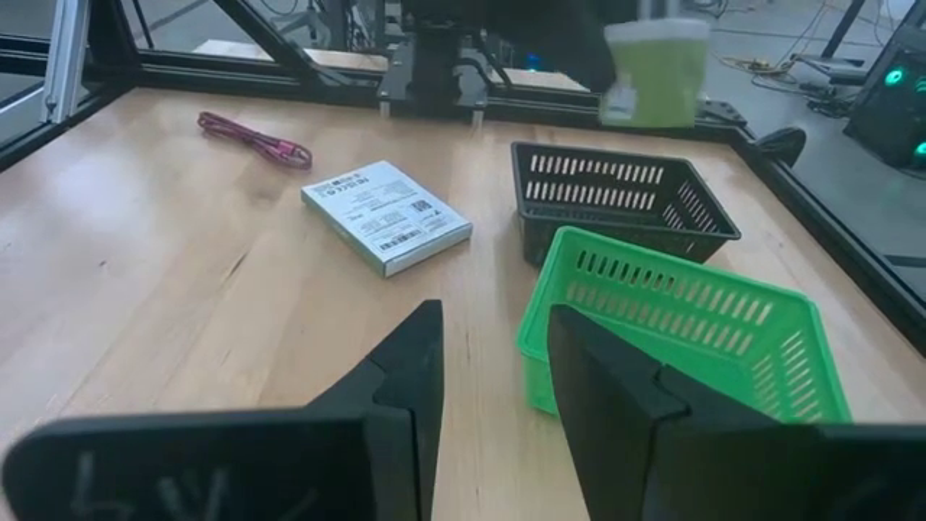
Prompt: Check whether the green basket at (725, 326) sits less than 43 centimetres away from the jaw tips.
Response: Yes.

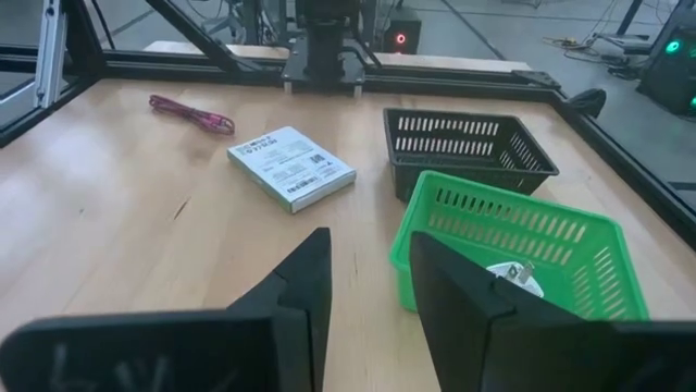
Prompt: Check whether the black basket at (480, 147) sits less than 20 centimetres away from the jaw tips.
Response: No.

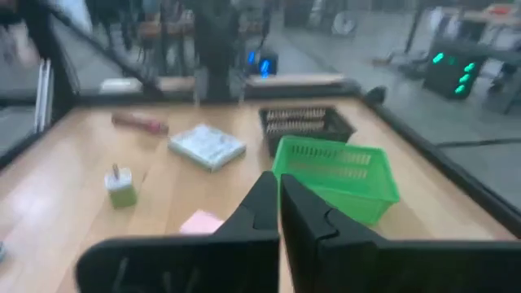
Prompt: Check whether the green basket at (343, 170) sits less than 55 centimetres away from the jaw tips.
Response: Yes.

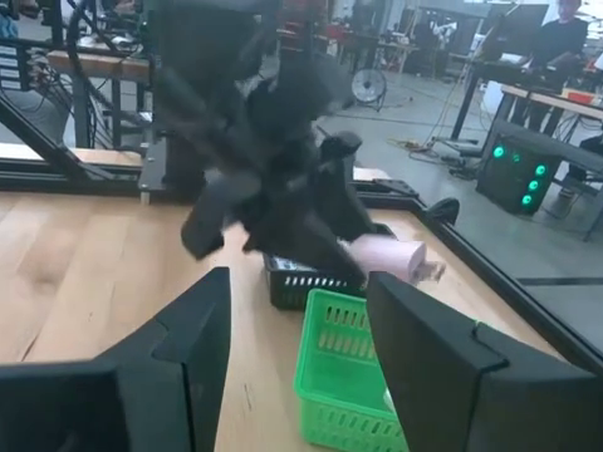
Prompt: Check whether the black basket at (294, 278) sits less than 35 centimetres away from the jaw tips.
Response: Yes.

